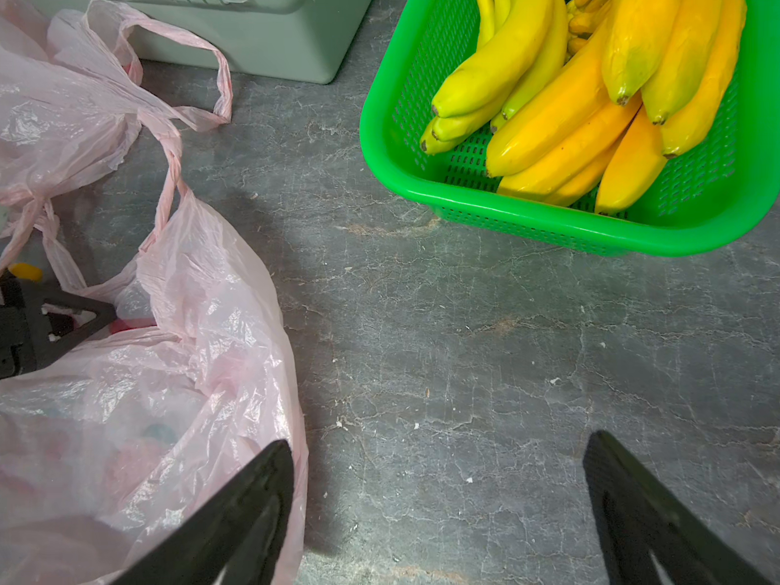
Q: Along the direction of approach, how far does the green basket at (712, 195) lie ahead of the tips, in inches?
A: 6 inches.
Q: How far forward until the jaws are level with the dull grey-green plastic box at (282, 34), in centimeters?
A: 34 centimeters.
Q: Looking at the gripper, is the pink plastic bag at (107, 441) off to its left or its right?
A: Left.
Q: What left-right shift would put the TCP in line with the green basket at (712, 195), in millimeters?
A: Right 181 millimeters.
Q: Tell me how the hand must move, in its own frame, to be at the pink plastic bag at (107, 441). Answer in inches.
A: Left 11 inches / down 6 inches / forward 5 inches.
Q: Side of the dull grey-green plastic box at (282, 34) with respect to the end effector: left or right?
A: Left.
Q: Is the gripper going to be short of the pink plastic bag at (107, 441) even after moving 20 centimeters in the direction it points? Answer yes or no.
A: No.
